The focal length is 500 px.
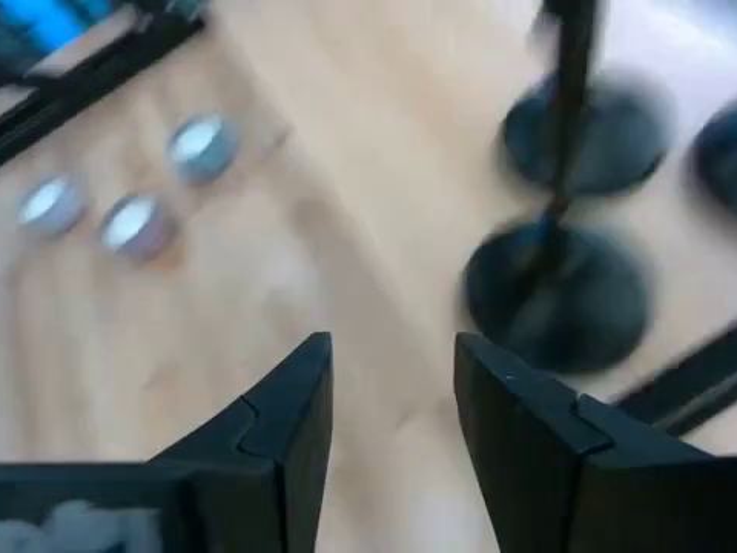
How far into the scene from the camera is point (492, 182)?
0.404 metres

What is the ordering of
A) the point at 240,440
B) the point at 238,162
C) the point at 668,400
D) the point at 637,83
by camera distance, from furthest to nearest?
the point at 238,162 > the point at 637,83 > the point at 668,400 > the point at 240,440

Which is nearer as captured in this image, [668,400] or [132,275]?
[668,400]

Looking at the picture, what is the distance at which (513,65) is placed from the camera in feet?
1.490

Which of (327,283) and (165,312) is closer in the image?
(327,283)

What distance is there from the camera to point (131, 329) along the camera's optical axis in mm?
446

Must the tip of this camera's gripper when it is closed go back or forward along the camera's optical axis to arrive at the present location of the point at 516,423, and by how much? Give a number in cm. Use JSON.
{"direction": "back", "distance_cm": 3.2}

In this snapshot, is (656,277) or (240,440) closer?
(240,440)

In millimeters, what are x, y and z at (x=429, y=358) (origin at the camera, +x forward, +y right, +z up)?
(352, 42, -58)

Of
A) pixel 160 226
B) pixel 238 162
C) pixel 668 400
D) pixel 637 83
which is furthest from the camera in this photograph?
pixel 238 162

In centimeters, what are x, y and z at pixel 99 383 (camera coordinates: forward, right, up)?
(42.8, -23.5, -9.3)

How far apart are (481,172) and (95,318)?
376 millimetres

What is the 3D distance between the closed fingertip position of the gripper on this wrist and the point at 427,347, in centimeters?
25.1

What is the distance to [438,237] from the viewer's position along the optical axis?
1.295 feet

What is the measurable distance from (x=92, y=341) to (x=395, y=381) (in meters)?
0.292

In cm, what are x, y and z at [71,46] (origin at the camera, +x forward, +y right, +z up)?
(72.3, -44.2, 34.1)

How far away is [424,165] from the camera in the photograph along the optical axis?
43.2 centimetres

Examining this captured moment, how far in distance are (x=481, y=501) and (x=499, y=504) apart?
0.242 meters

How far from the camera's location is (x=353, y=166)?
45.5 centimetres

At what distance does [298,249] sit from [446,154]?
151 mm

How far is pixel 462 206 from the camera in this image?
1.319 ft

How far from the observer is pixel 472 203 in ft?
1.312

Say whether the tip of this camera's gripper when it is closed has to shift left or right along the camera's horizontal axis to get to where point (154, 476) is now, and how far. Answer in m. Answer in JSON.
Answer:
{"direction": "left", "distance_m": 0.022}

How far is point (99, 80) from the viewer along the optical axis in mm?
634

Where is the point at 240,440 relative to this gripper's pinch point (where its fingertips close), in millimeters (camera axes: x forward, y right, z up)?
(-48, -24, -2)

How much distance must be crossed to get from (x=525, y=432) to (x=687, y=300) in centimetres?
29.9

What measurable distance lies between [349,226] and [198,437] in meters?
0.368
